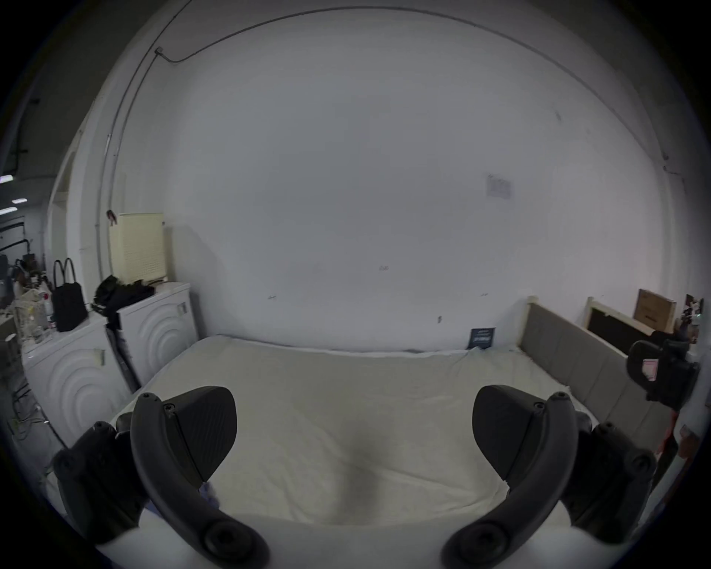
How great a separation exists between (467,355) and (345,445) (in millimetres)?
776

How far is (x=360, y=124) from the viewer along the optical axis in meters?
0.899

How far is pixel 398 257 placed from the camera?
1053 mm

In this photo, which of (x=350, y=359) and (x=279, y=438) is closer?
(x=279, y=438)

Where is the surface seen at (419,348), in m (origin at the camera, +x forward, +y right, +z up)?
(1.166, 0.371, -0.372)

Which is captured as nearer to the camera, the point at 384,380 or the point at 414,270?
the point at 384,380

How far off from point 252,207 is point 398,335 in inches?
43.30

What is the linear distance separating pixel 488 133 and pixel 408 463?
1.508 metres

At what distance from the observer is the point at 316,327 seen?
1.188 m

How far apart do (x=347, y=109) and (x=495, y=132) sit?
2.744 ft

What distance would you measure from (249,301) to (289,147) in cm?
92.4

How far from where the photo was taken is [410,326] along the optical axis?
1.140 m

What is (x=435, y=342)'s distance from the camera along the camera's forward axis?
1151mm

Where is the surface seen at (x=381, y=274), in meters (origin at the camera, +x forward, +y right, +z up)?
(1.081, 0.135, 0.058)

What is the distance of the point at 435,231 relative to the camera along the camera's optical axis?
1000 mm

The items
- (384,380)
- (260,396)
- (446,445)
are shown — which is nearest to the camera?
(446,445)

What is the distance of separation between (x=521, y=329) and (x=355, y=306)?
1.076 m

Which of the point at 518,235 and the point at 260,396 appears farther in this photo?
the point at 518,235

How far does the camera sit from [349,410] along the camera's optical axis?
2.157ft

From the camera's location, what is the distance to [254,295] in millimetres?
1161

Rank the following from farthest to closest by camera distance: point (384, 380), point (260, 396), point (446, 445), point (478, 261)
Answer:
point (478, 261) > point (384, 380) > point (260, 396) > point (446, 445)

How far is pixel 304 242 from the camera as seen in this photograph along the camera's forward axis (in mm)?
1069

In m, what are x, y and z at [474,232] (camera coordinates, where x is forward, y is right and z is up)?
(0.974, 0.627, 0.277)
